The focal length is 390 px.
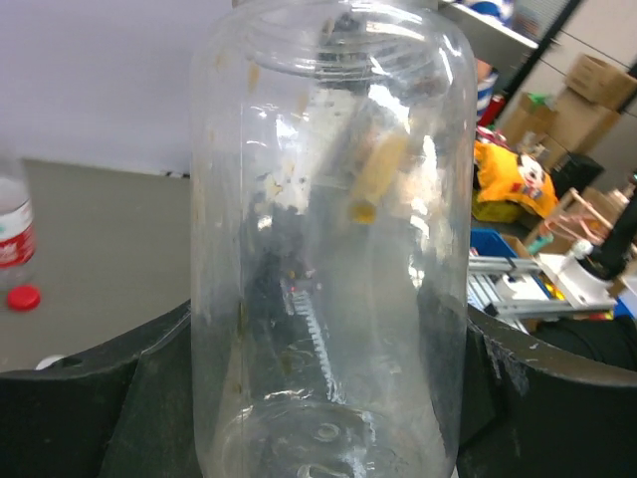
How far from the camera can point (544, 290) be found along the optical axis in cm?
90.7

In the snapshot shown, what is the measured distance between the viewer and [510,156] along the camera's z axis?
2.670m

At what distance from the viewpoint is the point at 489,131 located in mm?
3208

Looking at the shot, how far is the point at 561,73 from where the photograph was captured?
359.6 centimetres

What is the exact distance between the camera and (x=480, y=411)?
87mm

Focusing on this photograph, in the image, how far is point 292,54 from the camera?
0.112 metres

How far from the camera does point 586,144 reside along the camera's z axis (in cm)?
344.0

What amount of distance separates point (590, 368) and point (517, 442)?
1.9 centimetres

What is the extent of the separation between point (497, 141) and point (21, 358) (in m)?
3.289

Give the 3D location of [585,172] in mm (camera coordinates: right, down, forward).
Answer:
(2228, -568, 3269)

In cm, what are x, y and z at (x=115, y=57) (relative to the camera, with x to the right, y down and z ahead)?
(-33.0, -28.9, 61.0)

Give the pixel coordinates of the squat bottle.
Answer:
[318,249]

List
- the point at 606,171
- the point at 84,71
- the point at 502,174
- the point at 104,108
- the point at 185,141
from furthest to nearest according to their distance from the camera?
the point at 606,171 → the point at 502,174 → the point at 185,141 → the point at 104,108 → the point at 84,71

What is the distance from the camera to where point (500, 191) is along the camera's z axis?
262.4 cm

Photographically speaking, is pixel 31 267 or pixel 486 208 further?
pixel 486 208

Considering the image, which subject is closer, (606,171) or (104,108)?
(104,108)

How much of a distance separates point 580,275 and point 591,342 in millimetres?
149
